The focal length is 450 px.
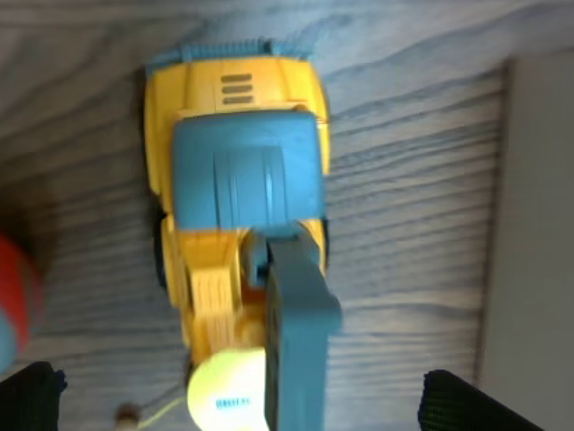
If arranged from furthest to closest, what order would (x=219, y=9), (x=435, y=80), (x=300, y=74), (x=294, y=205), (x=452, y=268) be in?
(x=452, y=268), (x=435, y=80), (x=219, y=9), (x=300, y=74), (x=294, y=205)

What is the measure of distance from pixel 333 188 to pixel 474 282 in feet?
0.272

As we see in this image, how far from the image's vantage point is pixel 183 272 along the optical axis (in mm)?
134

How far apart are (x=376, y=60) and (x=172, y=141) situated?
3.98 inches

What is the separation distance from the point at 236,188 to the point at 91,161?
0.284 feet

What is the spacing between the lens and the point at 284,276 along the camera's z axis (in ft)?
0.403

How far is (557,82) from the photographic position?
0.175 m

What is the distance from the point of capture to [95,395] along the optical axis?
0.655 feet

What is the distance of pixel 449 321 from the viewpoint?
0.221m

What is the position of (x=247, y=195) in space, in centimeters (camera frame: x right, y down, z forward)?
(-1.0, -0.5, 11.5)

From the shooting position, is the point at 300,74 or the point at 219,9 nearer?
the point at 300,74

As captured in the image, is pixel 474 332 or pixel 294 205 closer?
pixel 294 205

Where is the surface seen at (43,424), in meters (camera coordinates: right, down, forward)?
(-0.048, 0.041, 0.083)

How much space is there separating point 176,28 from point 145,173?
56 millimetres

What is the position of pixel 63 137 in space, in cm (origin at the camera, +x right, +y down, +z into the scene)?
(-8.6, -3.0, 16.7)

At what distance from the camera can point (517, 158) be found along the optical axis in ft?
0.636

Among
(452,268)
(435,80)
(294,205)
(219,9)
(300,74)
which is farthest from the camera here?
(452,268)

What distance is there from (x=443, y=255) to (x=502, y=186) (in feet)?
0.126

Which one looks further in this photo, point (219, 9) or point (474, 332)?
point (474, 332)

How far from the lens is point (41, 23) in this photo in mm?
155

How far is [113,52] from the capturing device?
6.40 inches

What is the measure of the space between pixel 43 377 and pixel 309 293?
0.065 metres

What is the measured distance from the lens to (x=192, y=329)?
0.137m
